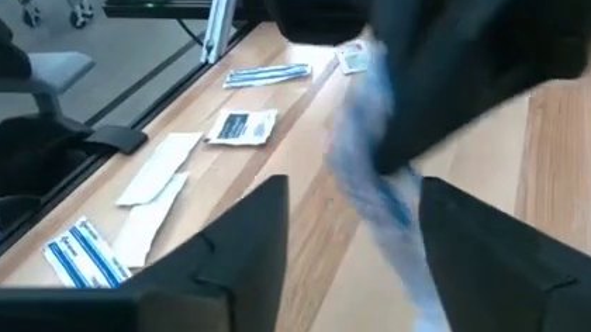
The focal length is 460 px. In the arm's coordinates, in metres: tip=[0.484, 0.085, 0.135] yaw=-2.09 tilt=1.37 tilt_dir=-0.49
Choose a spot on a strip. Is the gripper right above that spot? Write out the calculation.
Strip: pixel (363, 159)
Going straight down, the gripper lands: below the image
Error right in the image ≈ 0.004 m
Error up in the image ≈ 0.008 m
Image right, in the arm's axes = (cos(yaw), sin(yaw)) = (cos(-2.09), sin(-2.09)) = (-0.496, -0.868)
Image up, in the arm's axes = (-sin(yaw), cos(yaw)) = (0.868, -0.496)
Move = error right · image right + error up · image up = 0.004 · (-0.496, -0.868) + 0.008 · (0.868, -0.496) = (0.005, -0.007) m
New position = tip + move = (0.484, 0.085) + (0.005, -0.007) = (0.489, 0.078) m
Distance to move = √(0.005² + (-0.007)²) = 0.009 m
Lined up (within 0.02 m)? 0.009 < 0.02, so yes
